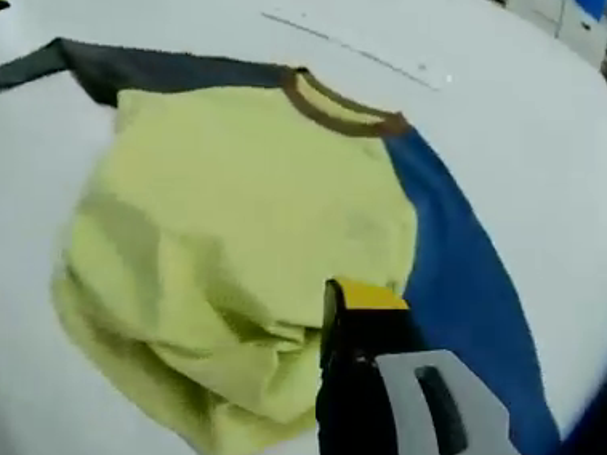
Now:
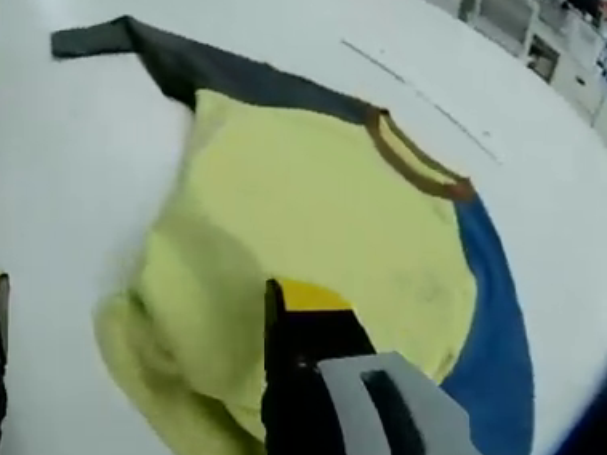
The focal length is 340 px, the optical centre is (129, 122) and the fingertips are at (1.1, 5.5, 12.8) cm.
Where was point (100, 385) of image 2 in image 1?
[59, 348]
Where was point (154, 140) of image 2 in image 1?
[86, 143]
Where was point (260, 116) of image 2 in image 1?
[175, 102]
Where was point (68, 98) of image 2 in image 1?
[11, 123]
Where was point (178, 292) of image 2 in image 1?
[104, 261]
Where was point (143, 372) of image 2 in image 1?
[94, 332]
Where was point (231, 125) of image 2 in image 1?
[144, 116]
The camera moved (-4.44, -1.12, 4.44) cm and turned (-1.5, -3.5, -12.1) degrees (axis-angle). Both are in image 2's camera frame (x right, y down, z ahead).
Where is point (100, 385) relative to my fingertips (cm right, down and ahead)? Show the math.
In image 1: (59, 348)
Lens distortion: too large to triangulate
Estimated depth ~ 13.6 cm
Right of the camera ~ -1.5 cm
Down from the camera ~ 13.4 cm
Offset = (right, down, depth) - fingertips = (-1.5, 13.4, 13.6) - (1.1, 5.5, 12.8) = (-2.6, 7.9, 0.8) cm
Would closing now pinch that exact spot? no
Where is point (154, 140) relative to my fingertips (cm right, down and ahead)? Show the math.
In image 1: (86, 143)
Lens distortion: small
Corrected for the turn = (86, 143) rotated by (1.5, 3.5, 12.1) degrees = (104, 127)
Shift in x = 104 - 154 = -50 px
Pixels from centre = 104 - 129 = -25 px
Depth = (focal length * move right - pixels from centre * move ahead) / shift = (340 * (-4.44) - (-25) * 4.44) / (-50) = (-1509.6 - (-111)) / (-50) = -1398.6 / (-50) = 28.0 cm
Right of the camera = (x - centre x) * depth / focal length = (154 - 129) * 28.0 / 340 = 2.1 cm
Down from the camera = (y - centre y) * depth / focal length = (140 - 122) * 28.0 / 340 = 1.5 cm
Offset = (right, down, depth) - fingertips = (2.1, 1.5, 28.0) - (1.1, 5.5, 12.8) = (1.0, -4.0, 15.2) cm
Would closing now pinch that exact spot? no
